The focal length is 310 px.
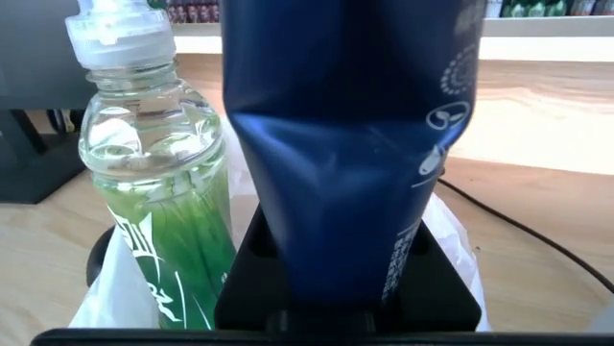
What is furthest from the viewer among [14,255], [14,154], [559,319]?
[14,154]

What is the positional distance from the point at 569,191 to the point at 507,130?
10.3 centimetres

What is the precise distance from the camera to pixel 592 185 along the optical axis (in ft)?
1.294

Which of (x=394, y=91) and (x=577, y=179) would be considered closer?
(x=394, y=91)

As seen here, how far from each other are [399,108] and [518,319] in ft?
0.949

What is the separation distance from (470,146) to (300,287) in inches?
17.85

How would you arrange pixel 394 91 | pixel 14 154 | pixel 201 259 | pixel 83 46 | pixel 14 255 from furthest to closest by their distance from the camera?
1. pixel 14 154
2. pixel 14 255
3. pixel 201 259
4. pixel 83 46
5. pixel 394 91

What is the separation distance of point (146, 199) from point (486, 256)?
1.008 ft

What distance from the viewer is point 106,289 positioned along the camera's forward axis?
20.4cm

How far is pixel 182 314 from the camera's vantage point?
0.680 ft

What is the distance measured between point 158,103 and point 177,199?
0.047m

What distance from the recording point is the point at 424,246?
0.085m

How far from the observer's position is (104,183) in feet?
0.484

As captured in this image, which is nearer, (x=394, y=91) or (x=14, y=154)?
(x=394, y=91)

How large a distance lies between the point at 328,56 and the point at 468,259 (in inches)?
9.77

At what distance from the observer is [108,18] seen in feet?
0.411

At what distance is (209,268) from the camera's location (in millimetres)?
197

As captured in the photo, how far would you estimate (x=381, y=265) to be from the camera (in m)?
0.063

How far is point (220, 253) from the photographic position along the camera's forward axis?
0.656 ft

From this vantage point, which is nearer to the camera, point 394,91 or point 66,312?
point 394,91

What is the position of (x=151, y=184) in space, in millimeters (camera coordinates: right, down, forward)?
(-72, 5, 148)

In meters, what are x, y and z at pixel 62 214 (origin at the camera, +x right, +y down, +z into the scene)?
(-0.312, 0.054, 0.405)

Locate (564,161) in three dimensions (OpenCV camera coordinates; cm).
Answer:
(34.4, -1.5, 42.0)
